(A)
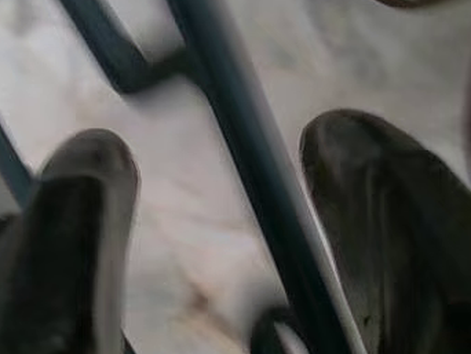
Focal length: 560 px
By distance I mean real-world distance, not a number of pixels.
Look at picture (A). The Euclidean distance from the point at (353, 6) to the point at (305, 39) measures 110 mm.
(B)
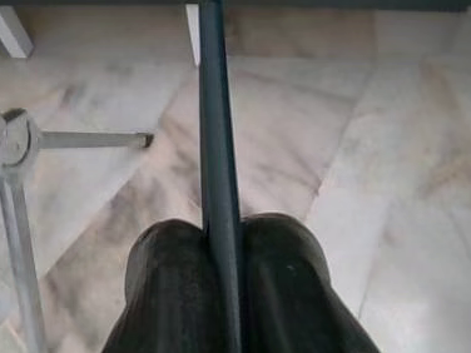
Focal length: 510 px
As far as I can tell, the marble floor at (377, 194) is 823 mm from the camera.
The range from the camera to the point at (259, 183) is 848 mm.
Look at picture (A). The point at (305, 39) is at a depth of 971 mm.
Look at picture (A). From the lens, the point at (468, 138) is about 907 mm away.
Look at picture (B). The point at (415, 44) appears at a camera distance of 963 mm.
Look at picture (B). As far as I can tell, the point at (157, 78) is 971 mm from the camera.
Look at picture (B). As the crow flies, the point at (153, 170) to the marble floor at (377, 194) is 368 mm.
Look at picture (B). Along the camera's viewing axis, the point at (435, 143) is 862 mm out.
